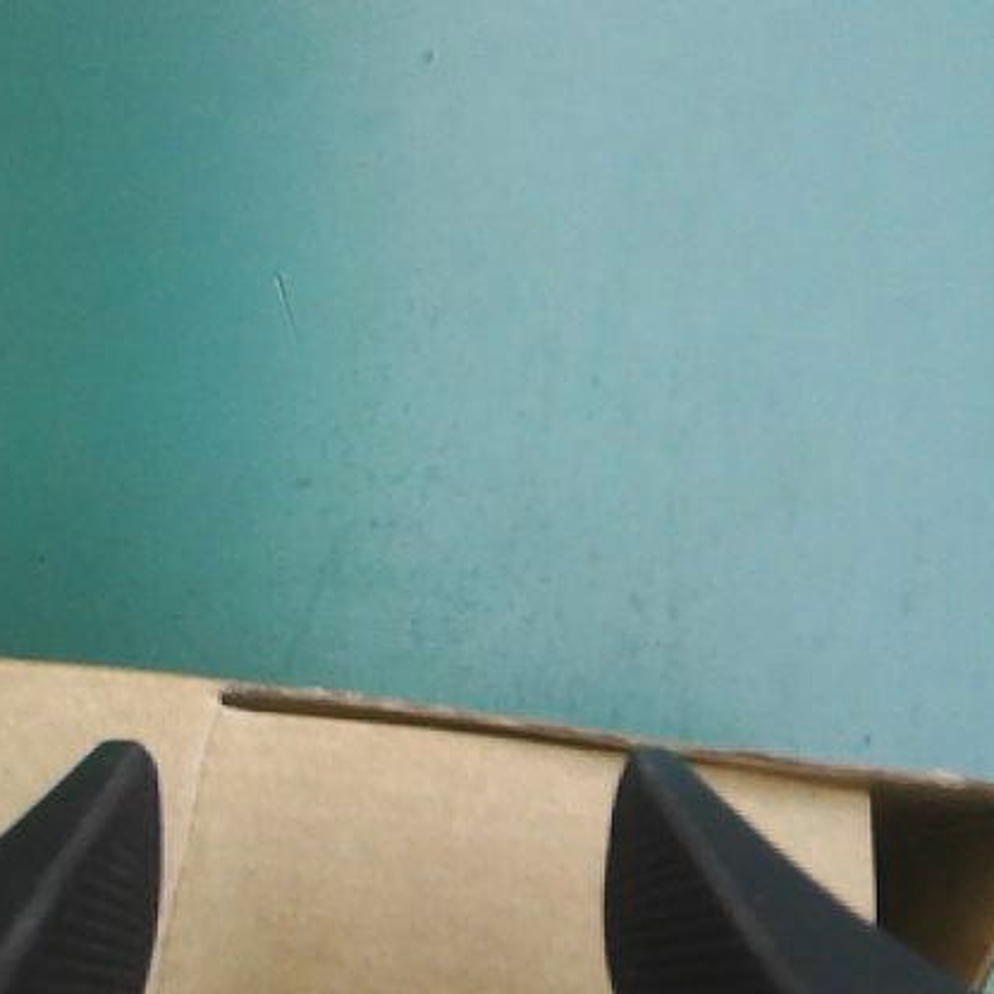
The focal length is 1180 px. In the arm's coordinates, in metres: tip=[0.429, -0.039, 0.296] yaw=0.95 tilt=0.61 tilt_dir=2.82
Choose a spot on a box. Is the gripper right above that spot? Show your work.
Box: pixel (381, 968)
Where the gripper would land: (447, 816)
Error right in the picture ≈ -0.008 m
Error up in the picture ≈ -0.021 m
Picture right, in the arm's axes = (cos(yaw), sin(yaw)) = (cos(0.95), sin(0.95)) = (0.582, 0.813)
Picture up, in the arm's axes = (-sin(yaw), cos(yaw)) = (-0.813, 0.582)
Move = error right * picture right + error up * picture up = -0.008 * (0.582, 0.813) + (-0.021) * (-0.813, 0.582) = (0.012, -0.019) m
Target = tip + move = (0.429, -0.039) + (0.012, -0.019) = (0.441, -0.058) m
Length of the move = sqrt(0.012^2 + (-0.019)^2) = 0.022 m
Lined up (within 0.02 m)? 0.022 >= 0.02, so no
